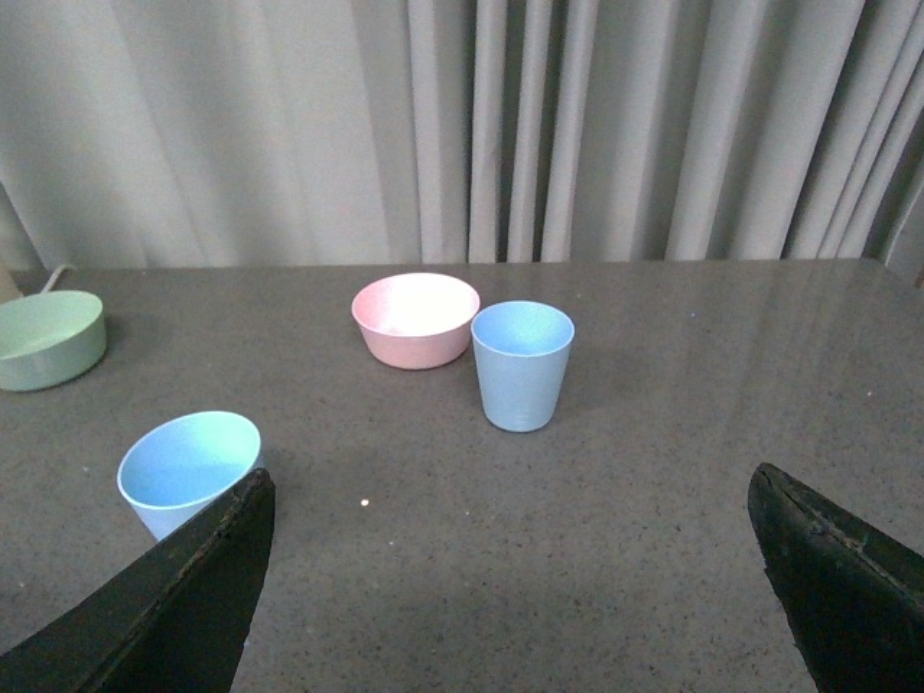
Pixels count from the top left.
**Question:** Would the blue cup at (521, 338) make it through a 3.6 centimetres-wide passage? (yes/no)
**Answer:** No

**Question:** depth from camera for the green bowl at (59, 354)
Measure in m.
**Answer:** 0.506 metres

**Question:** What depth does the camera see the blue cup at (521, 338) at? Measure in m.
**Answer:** 0.472 metres

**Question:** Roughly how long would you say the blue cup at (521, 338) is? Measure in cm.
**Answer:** 10.4 centimetres

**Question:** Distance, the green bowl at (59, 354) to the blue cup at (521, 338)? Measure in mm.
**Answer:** 408 millimetres

